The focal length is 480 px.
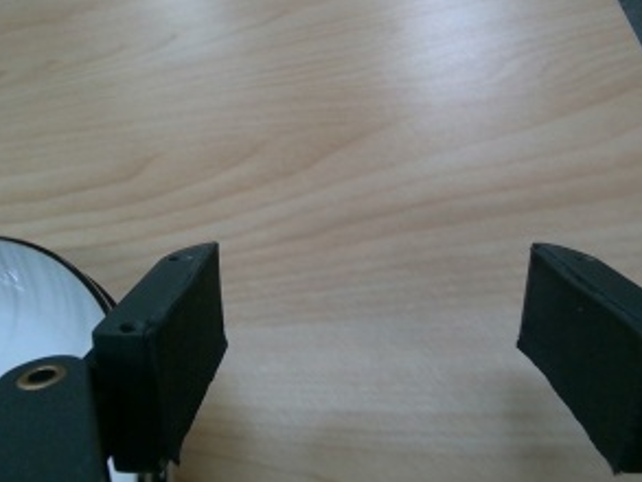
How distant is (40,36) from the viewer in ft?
1.038

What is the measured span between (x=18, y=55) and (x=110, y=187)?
0.559 ft

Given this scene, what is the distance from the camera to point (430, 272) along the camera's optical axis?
14.6 cm

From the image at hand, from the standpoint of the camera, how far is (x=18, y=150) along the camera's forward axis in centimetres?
24.5

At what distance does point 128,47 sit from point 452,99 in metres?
0.195

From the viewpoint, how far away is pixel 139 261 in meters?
0.180

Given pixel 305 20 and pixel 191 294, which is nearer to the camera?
pixel 191 294

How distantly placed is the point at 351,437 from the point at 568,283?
71mm

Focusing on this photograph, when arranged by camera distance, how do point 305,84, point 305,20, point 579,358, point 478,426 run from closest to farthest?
1. point 579,358
2. point 478,426
3. point 305,84
4. point 305,20

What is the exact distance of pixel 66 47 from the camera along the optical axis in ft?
0.974

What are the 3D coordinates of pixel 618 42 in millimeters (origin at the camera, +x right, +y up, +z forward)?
(114, 76, 179)

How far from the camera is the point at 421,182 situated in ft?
0.546

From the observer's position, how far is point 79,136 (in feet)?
0.779

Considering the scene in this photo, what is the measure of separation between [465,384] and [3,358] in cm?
14.9

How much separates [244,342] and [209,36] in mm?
184

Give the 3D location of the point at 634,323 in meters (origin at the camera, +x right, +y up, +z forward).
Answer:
(0.045, -0.012, 0.067)

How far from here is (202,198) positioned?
0.190 metres

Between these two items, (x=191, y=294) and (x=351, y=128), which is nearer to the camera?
(x=191, y=294)

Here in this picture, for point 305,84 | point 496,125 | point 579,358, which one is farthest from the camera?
point 305,84

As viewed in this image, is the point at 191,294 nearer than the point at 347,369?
Yes

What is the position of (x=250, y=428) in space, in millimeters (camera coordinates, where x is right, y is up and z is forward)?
(-20, -53, 134)

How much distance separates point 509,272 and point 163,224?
0.128m

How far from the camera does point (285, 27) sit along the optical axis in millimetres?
245
